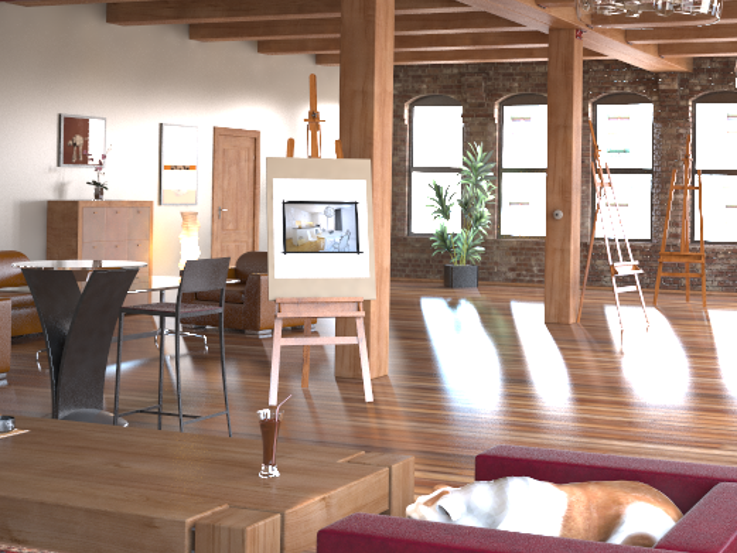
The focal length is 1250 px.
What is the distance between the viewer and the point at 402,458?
3798mm

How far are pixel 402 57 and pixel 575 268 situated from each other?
5.17 meters

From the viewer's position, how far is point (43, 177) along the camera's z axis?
13060mm

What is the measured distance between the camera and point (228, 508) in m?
3.23

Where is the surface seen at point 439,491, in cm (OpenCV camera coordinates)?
(18, 55, 325)

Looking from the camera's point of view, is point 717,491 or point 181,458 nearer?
point 717,491

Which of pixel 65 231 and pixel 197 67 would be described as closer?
pixel 65 231

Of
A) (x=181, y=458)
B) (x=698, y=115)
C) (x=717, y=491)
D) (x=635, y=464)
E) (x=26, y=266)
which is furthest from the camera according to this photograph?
(x=698, y=115)

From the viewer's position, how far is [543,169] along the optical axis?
719 inches

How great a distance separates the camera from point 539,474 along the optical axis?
3543 mm

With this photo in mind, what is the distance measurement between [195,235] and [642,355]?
572 cm

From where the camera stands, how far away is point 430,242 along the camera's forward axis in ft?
62.4

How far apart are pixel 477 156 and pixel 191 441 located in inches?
585

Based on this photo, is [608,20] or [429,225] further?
[429,225]

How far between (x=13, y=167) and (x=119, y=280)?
19.6 ft

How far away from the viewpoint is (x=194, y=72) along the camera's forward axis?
15.2 m

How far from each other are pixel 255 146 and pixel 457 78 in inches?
149

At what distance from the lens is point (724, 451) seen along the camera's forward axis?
6551 mm

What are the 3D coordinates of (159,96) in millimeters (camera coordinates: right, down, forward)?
(-2387, -2069, 14607)

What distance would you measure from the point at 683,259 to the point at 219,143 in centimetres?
591

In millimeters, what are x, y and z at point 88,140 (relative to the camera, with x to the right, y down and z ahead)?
(-2941, -1448, 13579)

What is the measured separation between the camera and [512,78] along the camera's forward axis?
1821cm

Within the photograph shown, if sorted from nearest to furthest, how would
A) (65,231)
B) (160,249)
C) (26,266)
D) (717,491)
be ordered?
(717,491) < (26,266) < (65,231) < (160,249)
